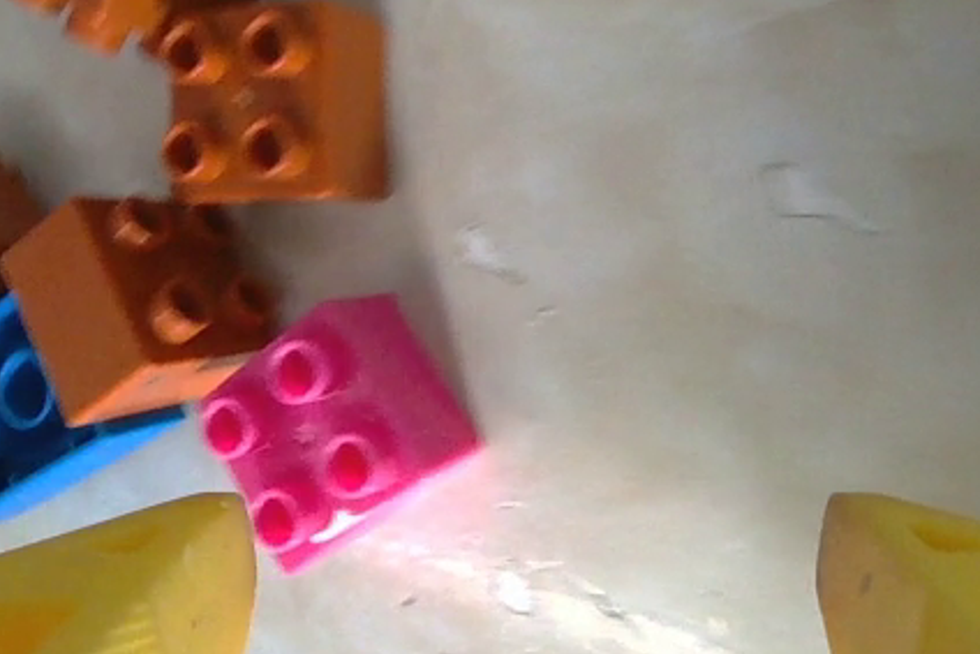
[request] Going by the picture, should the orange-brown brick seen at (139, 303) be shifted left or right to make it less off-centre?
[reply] Right.
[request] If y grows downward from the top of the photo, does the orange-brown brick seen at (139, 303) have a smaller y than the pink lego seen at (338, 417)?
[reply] Yes.
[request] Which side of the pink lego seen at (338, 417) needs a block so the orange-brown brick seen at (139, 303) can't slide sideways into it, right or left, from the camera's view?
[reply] Left.
